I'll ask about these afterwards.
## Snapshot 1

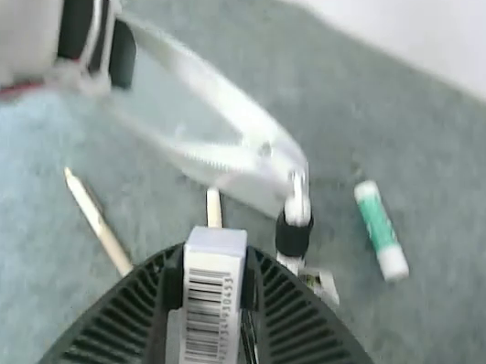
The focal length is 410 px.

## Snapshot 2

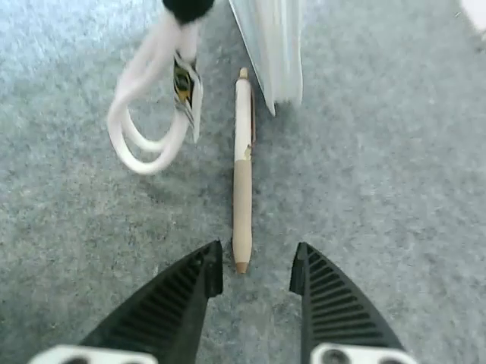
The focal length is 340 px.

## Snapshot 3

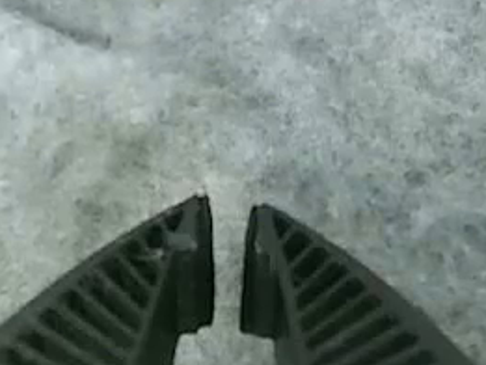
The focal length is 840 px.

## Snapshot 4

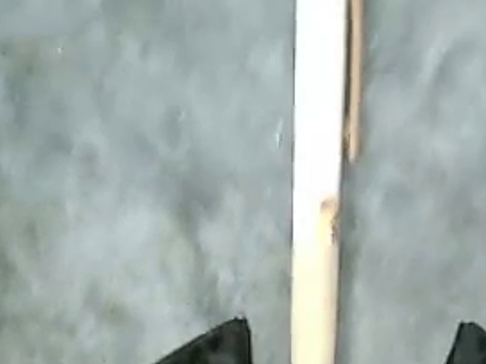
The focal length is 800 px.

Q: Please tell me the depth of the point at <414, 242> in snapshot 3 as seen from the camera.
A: approximately 0.141 meters
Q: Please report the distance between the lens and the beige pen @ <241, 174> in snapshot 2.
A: approximately 0.205 meters
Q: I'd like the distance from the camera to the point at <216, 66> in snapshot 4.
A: approximately 0.182 meters
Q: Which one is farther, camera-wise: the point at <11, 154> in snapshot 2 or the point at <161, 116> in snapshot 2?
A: the point at <161, 116> in snapshot 2
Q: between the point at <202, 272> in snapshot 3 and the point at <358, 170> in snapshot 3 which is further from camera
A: the point at <358, 170> in snapshot 3
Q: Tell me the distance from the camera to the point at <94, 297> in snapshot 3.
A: approximately 0.109 meters
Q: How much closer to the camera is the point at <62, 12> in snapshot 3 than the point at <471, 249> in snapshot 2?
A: 0.112 meters
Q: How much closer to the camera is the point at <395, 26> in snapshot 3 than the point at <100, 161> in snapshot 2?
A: 0.049 meters
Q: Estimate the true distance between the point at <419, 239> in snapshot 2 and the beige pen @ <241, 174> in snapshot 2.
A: approximately 0.139 meters
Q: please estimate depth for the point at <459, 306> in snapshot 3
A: approximately 0.140 meters
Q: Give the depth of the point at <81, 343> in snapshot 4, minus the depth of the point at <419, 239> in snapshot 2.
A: -0.041 meters
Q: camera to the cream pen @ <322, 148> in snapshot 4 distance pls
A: approximately 0.182 meters
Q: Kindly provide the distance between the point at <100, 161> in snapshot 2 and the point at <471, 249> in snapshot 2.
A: approximately 0.266 meters
